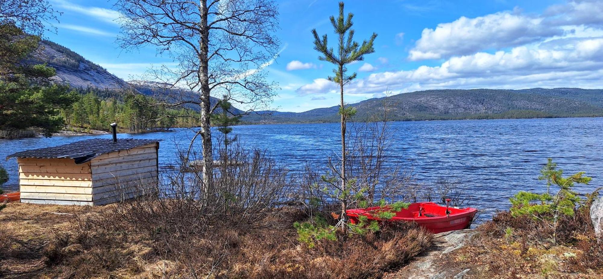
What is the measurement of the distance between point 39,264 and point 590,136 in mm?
68956

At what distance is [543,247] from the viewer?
5.91m

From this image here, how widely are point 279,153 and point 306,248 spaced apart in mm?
27011

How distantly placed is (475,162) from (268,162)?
2207cm

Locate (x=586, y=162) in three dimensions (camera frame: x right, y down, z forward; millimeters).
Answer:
(21514, 1763, 24688)

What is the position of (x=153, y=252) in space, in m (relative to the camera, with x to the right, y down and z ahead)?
(-2.90, 2.21, 6.41)

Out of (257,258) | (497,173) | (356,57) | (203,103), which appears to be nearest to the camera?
(257,258)

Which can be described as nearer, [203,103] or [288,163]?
[203,103]

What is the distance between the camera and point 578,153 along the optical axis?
30.4 meters

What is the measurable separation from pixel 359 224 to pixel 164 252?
390 centimetres

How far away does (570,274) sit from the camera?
4.87 metres

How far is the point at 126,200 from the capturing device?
10.8m

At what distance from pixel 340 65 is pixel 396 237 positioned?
3950 mm

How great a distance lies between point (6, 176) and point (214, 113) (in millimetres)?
4796

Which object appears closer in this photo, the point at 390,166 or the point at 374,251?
the point at 374,251

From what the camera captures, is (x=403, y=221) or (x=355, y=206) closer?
(x=403, y=221)

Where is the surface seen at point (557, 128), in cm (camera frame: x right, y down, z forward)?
(6212, -259, 7925)

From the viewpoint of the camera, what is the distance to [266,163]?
986 cm

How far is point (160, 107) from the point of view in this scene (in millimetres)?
9055

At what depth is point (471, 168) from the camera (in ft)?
77.1

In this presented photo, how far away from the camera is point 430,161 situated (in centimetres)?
2703

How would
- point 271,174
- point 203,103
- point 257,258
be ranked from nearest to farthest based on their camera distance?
point 257,258
point 203,103
point 271,174

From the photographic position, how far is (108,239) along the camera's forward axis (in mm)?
6672
